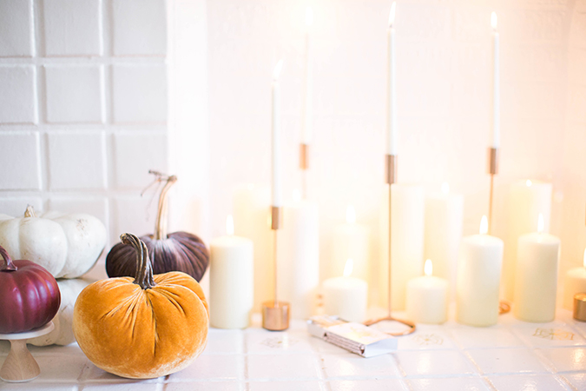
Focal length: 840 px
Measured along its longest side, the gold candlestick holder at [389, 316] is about 1 ft.
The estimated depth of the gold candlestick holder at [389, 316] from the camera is 5 ft.
